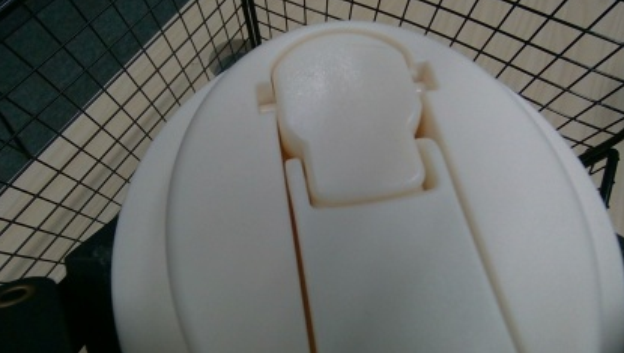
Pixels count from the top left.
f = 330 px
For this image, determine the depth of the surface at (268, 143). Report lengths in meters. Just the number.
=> 0.069
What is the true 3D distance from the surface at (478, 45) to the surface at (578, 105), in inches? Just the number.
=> 3.8
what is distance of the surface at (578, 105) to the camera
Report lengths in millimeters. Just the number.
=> 274
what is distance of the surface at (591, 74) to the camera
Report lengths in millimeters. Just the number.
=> 286
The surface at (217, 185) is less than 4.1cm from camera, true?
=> nope
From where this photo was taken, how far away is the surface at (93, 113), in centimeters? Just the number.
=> 27.4
